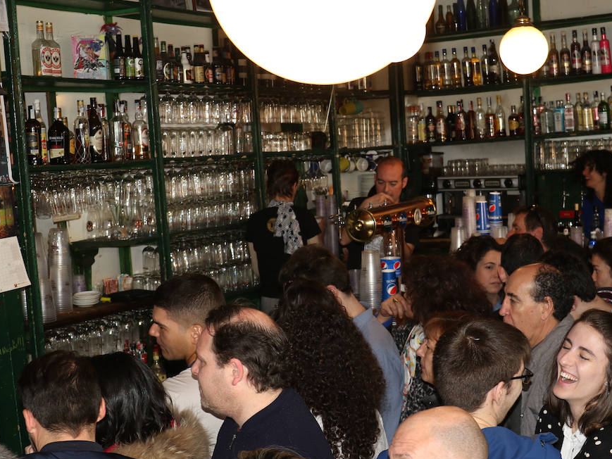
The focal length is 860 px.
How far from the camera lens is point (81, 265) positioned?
5.51 metres

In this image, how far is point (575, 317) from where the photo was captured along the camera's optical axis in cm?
355

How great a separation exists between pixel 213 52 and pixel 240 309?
4102 millimetres

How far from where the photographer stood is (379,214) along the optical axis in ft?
13.9

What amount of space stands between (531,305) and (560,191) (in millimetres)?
4464

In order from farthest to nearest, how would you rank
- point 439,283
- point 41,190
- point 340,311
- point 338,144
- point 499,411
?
point 338,144 > point 41,190 > point 439,283 > point 340,311 > point 499,411

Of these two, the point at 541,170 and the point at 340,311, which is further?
the point at 541,170

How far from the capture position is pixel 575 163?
6.93 meters

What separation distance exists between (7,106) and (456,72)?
4.74 m

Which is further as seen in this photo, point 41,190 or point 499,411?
point 41,190

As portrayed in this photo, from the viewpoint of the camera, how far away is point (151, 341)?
559cm

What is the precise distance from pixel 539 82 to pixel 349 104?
1.70 meters

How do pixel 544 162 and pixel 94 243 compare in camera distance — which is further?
pixel 544 162

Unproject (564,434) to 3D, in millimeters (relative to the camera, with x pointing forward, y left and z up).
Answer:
(2654, -816, -649)

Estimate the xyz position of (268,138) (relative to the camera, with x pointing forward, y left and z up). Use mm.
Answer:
(6713, 284, 703)

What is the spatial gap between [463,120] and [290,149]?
196cm

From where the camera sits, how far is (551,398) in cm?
277

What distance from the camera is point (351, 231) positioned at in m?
4.22

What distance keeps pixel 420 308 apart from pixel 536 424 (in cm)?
94

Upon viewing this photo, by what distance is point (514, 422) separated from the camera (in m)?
3.33

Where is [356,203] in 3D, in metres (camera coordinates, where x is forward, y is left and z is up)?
(6.34, -0.37, 0.19)

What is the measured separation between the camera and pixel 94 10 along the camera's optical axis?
568 centimetres

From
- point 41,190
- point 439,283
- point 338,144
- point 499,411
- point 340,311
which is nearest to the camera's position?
point 499,411
